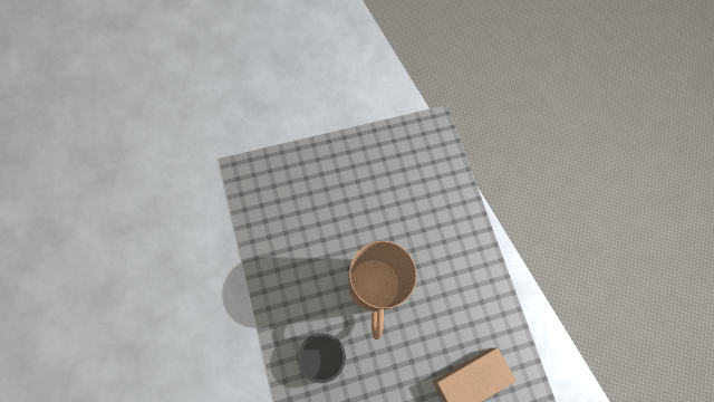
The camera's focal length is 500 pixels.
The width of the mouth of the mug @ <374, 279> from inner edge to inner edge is 9cm.
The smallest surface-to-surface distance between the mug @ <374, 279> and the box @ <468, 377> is 12cm.
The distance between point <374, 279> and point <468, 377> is 21cm.
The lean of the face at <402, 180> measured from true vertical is 90°.
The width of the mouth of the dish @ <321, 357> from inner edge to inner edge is 7cm.
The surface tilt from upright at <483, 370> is 90°.
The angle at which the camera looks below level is 73°.
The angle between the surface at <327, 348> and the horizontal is 0°.
